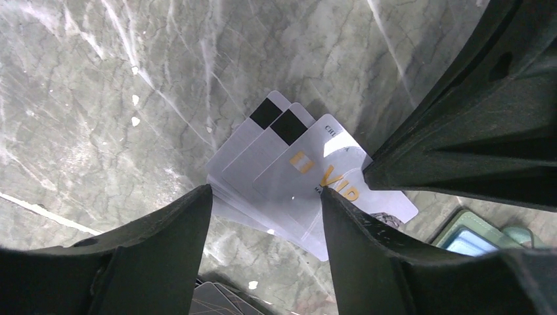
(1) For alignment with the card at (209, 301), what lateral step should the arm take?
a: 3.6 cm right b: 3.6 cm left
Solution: b: 3.6 cm left
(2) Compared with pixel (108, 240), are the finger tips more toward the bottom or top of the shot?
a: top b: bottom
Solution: a: top
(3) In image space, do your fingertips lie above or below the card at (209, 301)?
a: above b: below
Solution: a: above
